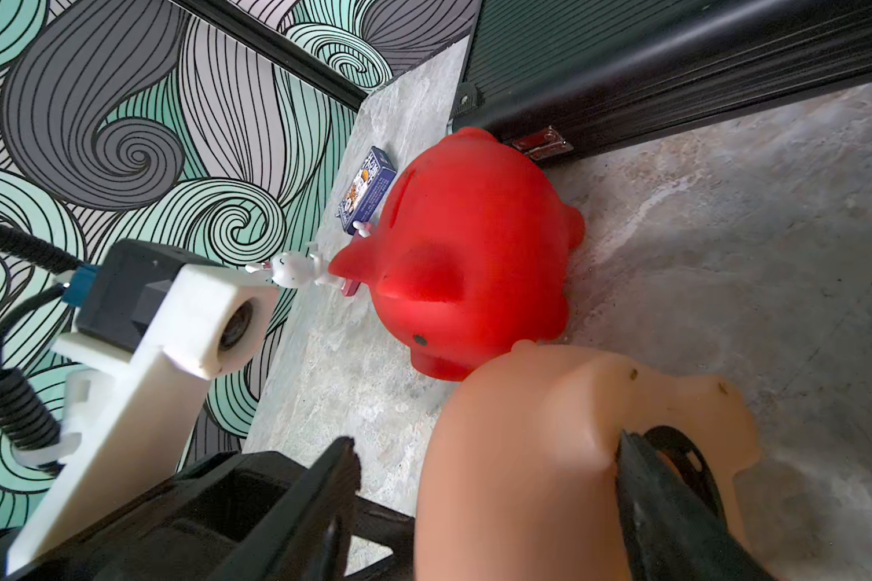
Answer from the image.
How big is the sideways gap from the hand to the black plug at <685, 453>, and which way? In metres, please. right by 0.052
